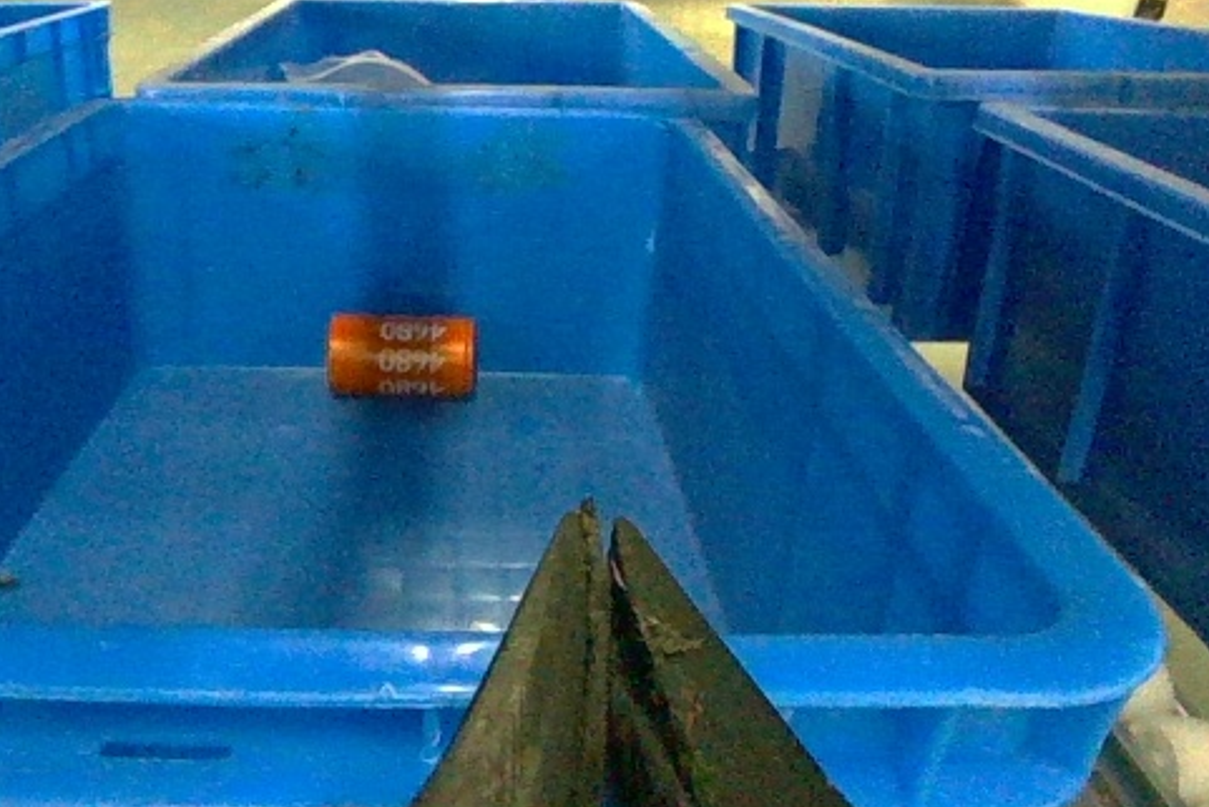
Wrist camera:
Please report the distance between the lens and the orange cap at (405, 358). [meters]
0.544 meters
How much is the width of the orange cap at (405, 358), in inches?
1.7 inches
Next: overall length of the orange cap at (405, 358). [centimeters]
8.0 centimeters
